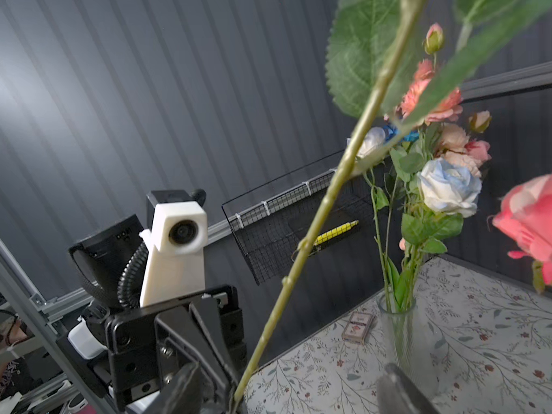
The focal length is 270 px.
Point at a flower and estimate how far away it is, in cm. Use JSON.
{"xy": [449, 187], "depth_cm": 33.1}
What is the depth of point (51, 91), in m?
0.524
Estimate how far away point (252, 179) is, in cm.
69.0
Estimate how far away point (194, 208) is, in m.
0.199
